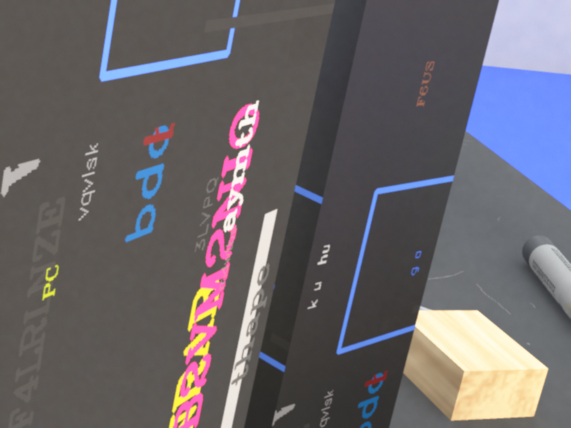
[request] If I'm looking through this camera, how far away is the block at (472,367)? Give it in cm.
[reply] Around 47.2 cm
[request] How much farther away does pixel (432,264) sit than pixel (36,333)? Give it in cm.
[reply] Around 42.2 cm
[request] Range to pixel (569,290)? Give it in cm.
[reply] Around 60.1 cm
